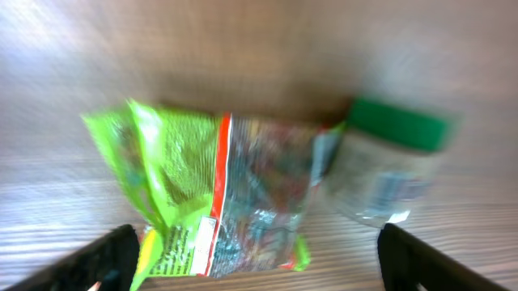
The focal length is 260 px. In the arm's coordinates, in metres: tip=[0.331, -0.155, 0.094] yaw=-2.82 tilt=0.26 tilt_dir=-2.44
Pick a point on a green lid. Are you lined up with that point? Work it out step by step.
Green lid: at (414, 128)
Where the gripper would land: (228, 156)
Gap right in the picture ≈ 0.110 m
Gap up in the picture ≈ 0.020 m
Picture right, in the arm's axes = (cos(yaw), sin(yaw)) = (cos(-2.82), sin(-2.82)) = (-0.949, -0.316)
Picture up, in the arm's axes = (-sin(yaw), cos(yaw)) = (0.316, -0.949)
Move = gap right × picture right + gap up × picture up = 0.110 × (-0.949, -0.316) + 0.020 × (0.316, -0.949) = (-0.098, -0.054) m
New position = tip + move = (0.331, -0.155) + (-0.098, -0.054) = (0.233, -0.209) m
Distance to move = √((-0.098)² + (-0.054)²) = 0.112 m
Lined up (within 0.02 m)? 0.112 ≥ 0.02, so no
